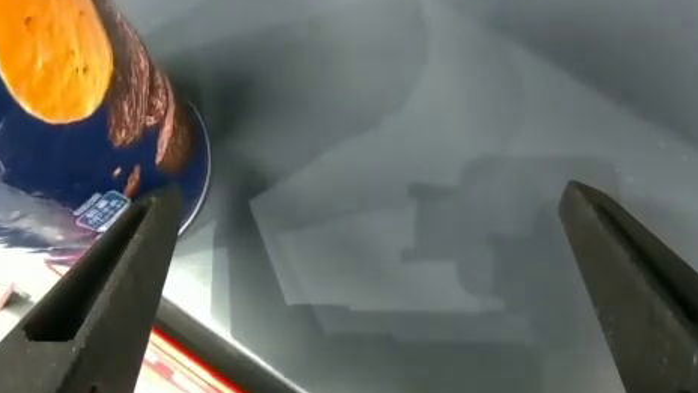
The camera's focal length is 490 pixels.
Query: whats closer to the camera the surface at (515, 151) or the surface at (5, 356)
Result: the surface at (5, 356)
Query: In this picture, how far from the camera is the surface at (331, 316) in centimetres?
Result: 14.8 cm
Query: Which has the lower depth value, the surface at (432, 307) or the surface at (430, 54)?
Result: the surface at (432, 307)
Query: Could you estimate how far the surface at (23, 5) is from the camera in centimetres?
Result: 6.9 cm
